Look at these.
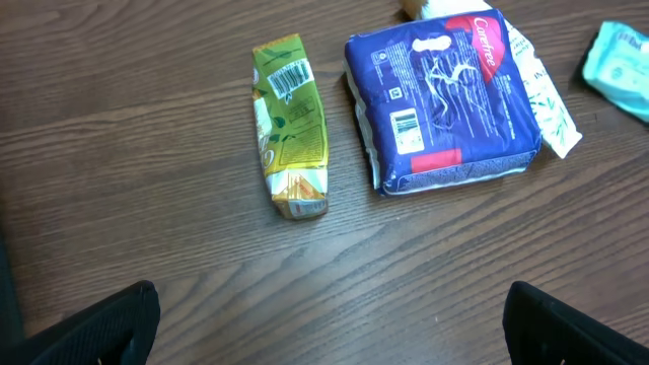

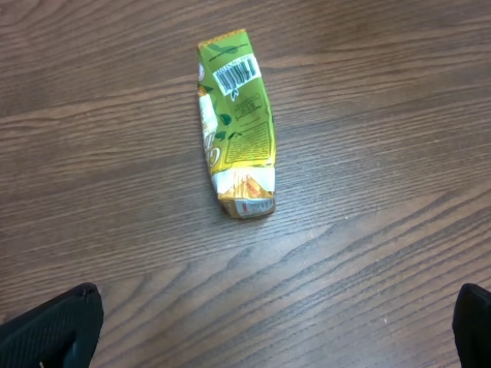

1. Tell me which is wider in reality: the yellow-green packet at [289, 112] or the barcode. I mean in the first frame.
The yellow-green packet
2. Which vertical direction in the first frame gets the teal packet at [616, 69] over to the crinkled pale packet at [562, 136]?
Down
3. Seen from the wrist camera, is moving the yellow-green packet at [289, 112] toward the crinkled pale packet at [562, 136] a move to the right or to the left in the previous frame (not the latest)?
Right
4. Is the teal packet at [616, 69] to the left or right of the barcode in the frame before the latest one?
Right
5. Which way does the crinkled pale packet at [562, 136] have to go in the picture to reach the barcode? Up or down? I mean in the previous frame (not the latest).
Up
